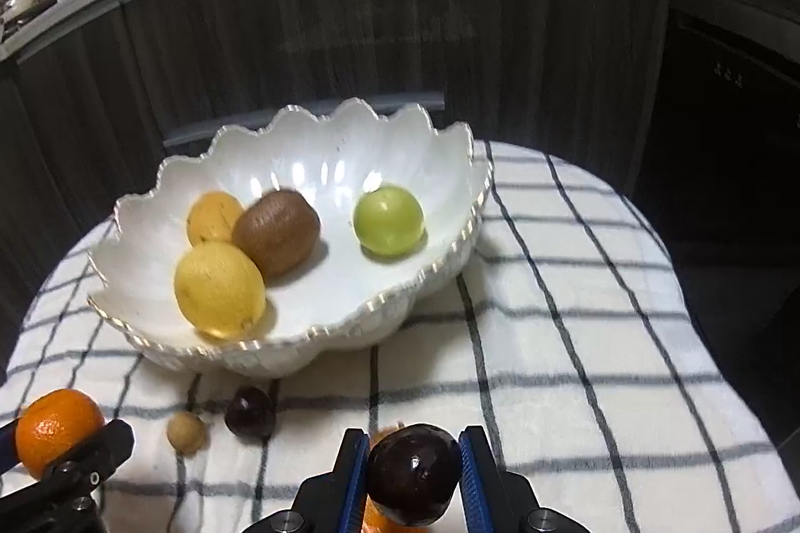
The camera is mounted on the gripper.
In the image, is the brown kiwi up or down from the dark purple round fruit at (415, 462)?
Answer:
Up
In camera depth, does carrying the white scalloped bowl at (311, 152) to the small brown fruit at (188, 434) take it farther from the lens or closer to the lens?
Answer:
Closer
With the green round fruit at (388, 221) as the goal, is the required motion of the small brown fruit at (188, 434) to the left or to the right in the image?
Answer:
Right
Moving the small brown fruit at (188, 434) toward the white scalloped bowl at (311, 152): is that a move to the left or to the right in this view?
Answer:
Right
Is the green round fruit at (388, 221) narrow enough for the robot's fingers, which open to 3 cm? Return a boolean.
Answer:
False
